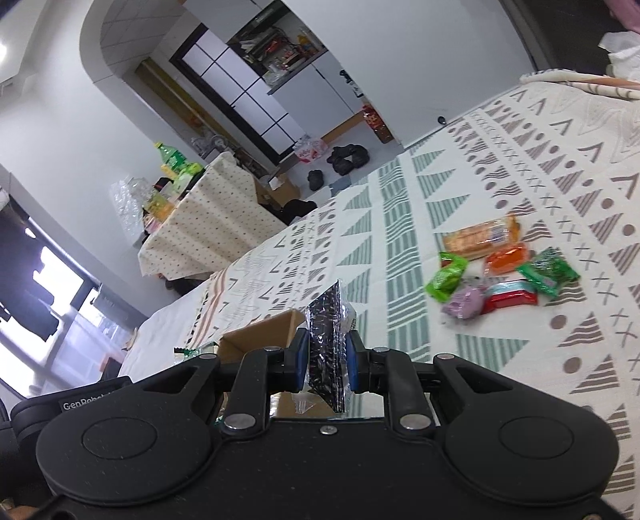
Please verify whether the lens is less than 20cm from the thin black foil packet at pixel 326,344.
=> yes
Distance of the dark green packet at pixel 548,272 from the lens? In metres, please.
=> 0.22m
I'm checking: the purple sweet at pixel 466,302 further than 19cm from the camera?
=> yes
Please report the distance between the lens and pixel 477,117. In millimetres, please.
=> 499mm
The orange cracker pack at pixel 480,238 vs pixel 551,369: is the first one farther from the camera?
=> yes
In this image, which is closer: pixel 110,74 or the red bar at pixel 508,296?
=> the red bar at pixel 508,296
